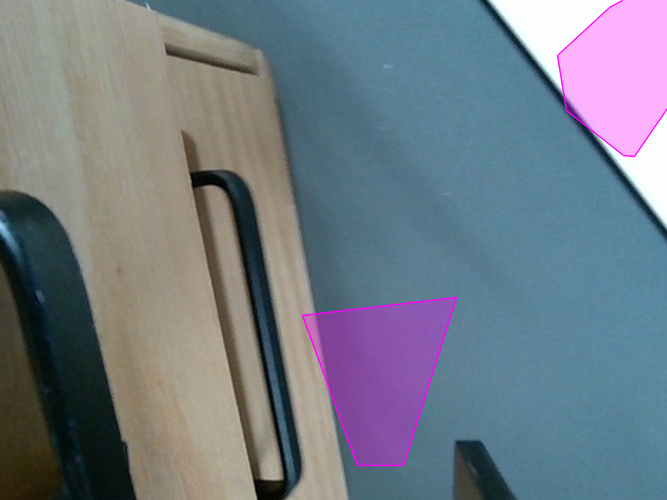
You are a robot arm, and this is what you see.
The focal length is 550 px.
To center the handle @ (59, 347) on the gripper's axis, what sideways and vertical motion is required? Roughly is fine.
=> 42 millimeters left; 42 millimeters up.
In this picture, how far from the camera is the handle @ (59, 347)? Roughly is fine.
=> Approx. 109 millimeters.
